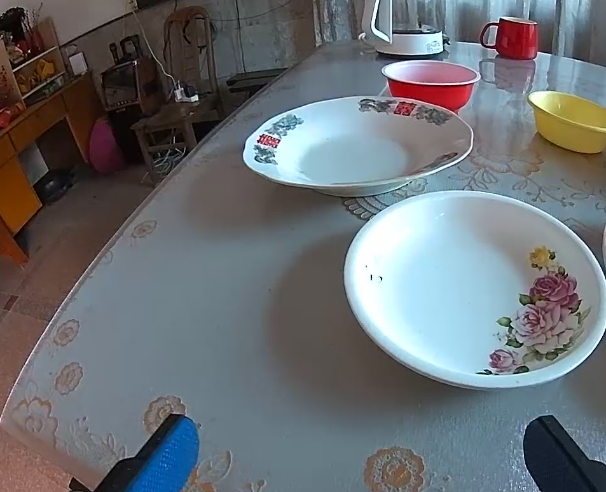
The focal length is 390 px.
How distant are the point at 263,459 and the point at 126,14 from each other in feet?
9.00

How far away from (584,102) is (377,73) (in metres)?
0.33

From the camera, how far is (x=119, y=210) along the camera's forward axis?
2.08m

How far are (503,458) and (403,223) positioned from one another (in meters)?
0.15

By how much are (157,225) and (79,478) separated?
0.732 ft

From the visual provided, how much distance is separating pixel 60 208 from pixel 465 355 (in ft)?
9.20

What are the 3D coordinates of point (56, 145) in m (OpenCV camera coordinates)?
(-1.901, -0.827, 2.500)

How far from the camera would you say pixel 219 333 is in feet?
0.75

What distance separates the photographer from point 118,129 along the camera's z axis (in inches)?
93.46

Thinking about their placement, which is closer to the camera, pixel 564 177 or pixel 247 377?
pixel 247 377

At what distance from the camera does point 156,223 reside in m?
0.34

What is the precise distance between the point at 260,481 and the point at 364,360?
0.08 m

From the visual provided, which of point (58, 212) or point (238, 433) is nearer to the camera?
point (238, 433)

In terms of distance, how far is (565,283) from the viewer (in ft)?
0.65

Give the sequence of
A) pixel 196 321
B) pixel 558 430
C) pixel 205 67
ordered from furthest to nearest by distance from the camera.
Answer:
pixel 205 67 → pixel 196 321 → pixel 558 430

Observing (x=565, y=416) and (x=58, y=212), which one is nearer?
(x=565, y=416)

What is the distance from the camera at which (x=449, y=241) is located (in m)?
0.24

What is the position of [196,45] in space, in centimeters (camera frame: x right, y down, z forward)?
(-65.5, -119.4, 204.4)

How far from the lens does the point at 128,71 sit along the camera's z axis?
2.20 metres

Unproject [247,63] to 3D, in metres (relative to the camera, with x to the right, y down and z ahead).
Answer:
(-0.350, -1.074, 2.116)

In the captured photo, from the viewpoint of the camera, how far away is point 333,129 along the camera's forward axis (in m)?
0.39

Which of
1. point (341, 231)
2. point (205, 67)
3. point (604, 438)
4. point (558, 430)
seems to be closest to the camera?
point (558, 430)

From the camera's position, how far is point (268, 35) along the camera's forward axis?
197.4 centimetres
